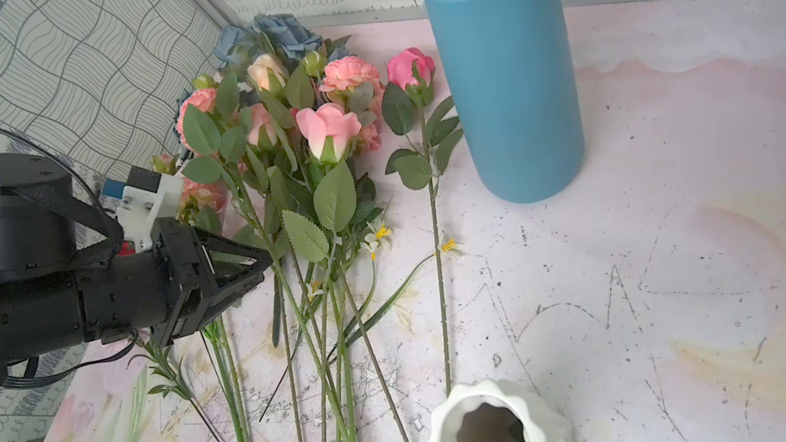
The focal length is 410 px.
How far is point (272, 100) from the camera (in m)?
0.476
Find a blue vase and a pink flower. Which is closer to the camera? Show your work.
Blue vase: pixel (498, 27), depth: about 23.2 cm
Pink flower: pixel (323, 123), depth: about 40.8 cm
Depths: 23.2 < 40.8
Answer: blue vase
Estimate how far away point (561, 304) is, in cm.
35.1
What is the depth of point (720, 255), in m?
0.314
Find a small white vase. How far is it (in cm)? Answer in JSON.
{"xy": [498, 394], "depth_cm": 18.2}
